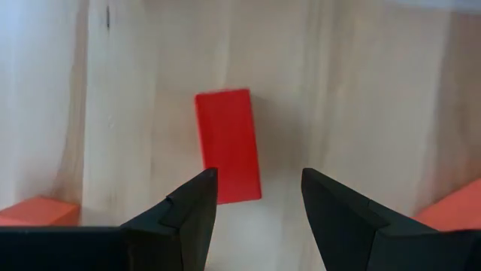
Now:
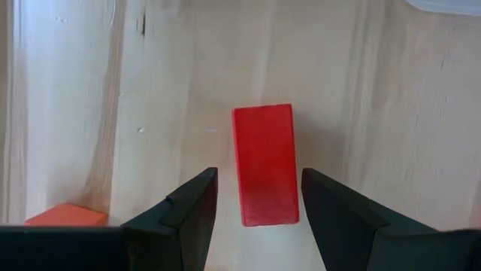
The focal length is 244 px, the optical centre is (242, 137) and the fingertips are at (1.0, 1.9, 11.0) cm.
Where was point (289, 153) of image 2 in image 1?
[248, 134]
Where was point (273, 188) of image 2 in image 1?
[235, 168]
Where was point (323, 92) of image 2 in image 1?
[281, 78]
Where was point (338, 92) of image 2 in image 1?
[295, 78]
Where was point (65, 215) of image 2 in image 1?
[37, 208]
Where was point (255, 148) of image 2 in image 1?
[216, 131]
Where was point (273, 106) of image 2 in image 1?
[232, 91]
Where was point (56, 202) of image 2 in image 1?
[28, 195]
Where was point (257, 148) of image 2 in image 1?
[218, 131]
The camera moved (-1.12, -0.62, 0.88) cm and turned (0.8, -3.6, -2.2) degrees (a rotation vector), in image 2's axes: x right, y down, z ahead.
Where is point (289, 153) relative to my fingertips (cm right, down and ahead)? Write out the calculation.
Match in image 1: (248, 134)
Lens distortion: small
Without the rotation = (248, 134) rotated by (-0.8, 3.6, 2.2) degrees = (263, 138)
Shift in x = 263 - 289 = -26 px
Pixels from centre = 263 - 242 = 21 px
Depth = (focal length * move right - pixels from centre * move ahead) / shift = (244 * (-1.12) - 21 * 0.88) / (-26) = (-273.28 - 18.48) / (-26) = -291.76 / (-26) = 11.2 cm
Right of the camera = (x - centre x) * depth / focal length = (289 - 242) * 11.2 / 244 = 2.2 cm
Down from the camera = (y - centre y) * depth / focal length = (153 - 137) * 11.2 / 244 = 0.7 cm
From the fingertips = (right, down, depth) - fingertips = (2.2, 0.7, 11.2) - (1.0, 1.9, 11.0) = (1.2, -1.2, 0.2) cm
Would closing now pinch that exact spot? maybe
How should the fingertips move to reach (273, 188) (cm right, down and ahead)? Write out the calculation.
Match in image 1: (235, 168)
Lens distortion: small
Without the rotation = (235, 168) rotated by (-0.8, 3.6, 2.2) degrees = (249, 171)
Shift in x = 249 - 273 = -24 px
Pixels from centre = 249 - 242 = 7 px
Depth = (focal length * move right - pixels from centre * move ahead) / shift = (244 * (-1.12) - 7 * 0.88) / (-24) = (-273.28 - 6.16) / (-24) = -279.44 / (-24) = 11.6 cm
Right of the camera = (x - centre x) * depth / focal length = (273 - 242) * 11.6 / 244 = 1.5 cm
Down from the camera = (y - centre y) * depth / focal length = (188 - 137) * 11.6 / 244 = 2.4 cm
From the fingertips = (right, down, depth) - fingertips = (1.5, 2.4, 11.6) - (1.0, 1.9, 11.0) = (0.5, 0.5, 0.6) cm
Would closing now pinch that exact spot? yes
